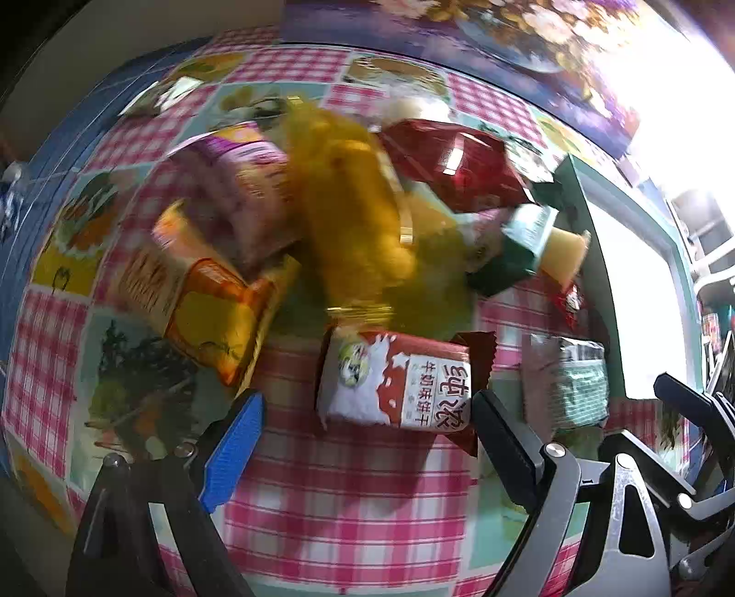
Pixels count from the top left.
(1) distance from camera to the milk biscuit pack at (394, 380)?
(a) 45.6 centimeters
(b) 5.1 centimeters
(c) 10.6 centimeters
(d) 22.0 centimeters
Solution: c
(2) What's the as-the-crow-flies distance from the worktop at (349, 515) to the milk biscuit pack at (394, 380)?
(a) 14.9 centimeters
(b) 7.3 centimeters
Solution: b
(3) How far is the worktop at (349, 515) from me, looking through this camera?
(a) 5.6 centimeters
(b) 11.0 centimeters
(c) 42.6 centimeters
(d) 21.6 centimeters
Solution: b
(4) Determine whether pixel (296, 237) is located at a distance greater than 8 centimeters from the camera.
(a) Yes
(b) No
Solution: a
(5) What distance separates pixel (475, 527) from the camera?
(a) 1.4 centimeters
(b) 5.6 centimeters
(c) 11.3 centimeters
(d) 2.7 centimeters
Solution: c
